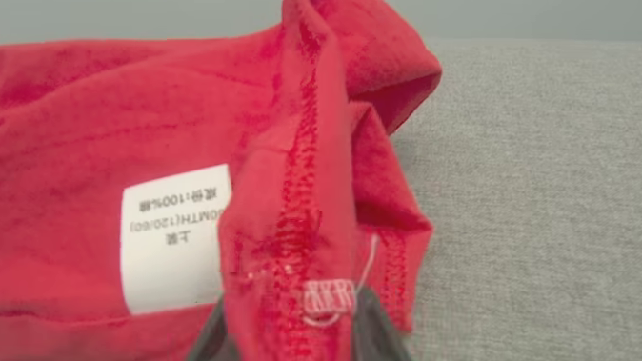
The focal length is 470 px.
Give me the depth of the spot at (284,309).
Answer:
~8.2 cm
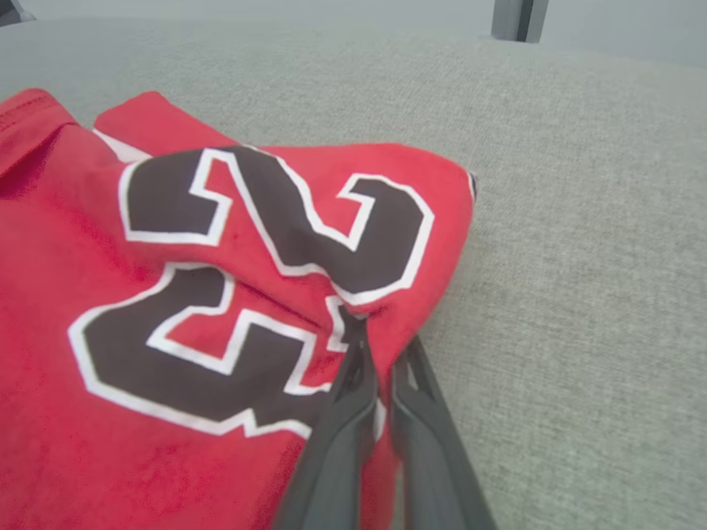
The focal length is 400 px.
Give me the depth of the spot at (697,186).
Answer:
~15.9 cm
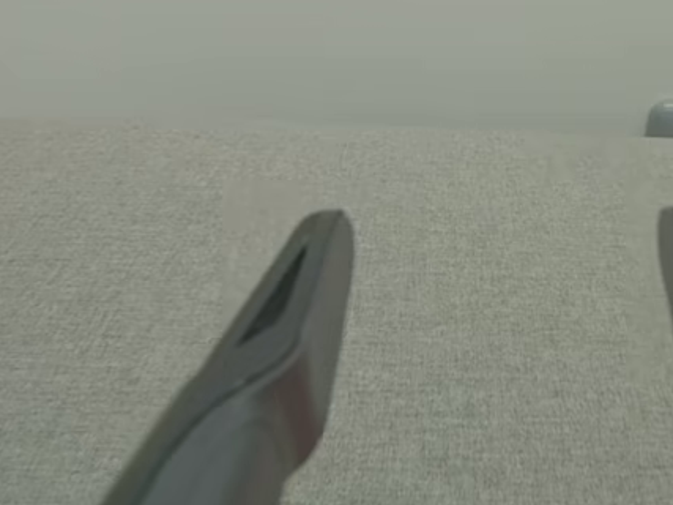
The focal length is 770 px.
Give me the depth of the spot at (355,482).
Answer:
~22.4 cm
